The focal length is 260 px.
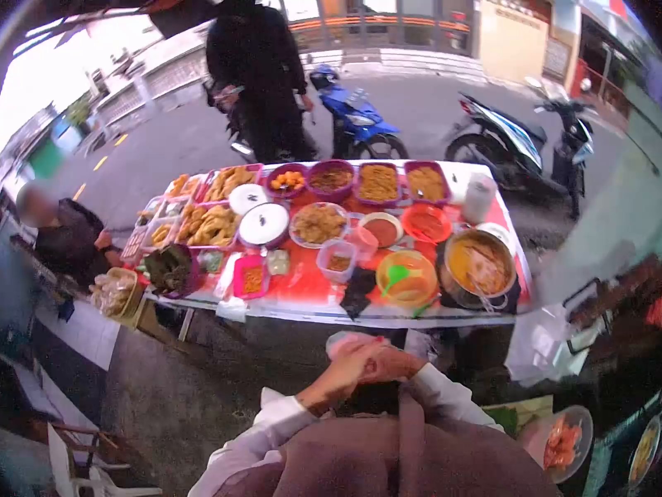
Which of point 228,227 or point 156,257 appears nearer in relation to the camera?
point 156,257

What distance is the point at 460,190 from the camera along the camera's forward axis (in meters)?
1.012

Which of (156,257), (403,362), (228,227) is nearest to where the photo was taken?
(403,362)

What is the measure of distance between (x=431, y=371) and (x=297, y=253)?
669 millimetres

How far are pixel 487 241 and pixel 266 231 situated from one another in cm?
80.5

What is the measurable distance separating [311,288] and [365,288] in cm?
19.6

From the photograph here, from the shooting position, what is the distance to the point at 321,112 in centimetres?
147.5

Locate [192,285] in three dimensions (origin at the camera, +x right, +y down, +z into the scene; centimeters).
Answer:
(-55.9, 14.6, 91.3)

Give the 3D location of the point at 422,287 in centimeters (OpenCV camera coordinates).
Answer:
(30.7, 12.9, 80.7)

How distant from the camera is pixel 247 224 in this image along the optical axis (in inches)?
38.89

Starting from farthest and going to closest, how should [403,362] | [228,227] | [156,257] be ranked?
[228,227]
[156,257]
[403,362]

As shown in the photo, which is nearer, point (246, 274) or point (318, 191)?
point (246, 274)

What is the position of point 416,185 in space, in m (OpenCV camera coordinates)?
(0.358, -0.264, 1.001)

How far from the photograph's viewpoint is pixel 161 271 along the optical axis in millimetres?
839

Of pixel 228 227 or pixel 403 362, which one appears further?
pixel 228 227

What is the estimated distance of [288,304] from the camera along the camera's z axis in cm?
85.8

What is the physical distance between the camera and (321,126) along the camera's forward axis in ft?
5.167

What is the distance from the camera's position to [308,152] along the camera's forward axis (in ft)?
5.644

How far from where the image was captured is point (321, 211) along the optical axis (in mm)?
915

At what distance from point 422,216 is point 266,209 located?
2.067 ft

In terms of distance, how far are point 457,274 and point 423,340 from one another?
28.08 inches

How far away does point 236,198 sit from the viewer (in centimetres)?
107.7

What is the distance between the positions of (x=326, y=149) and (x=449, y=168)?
0.963 metres
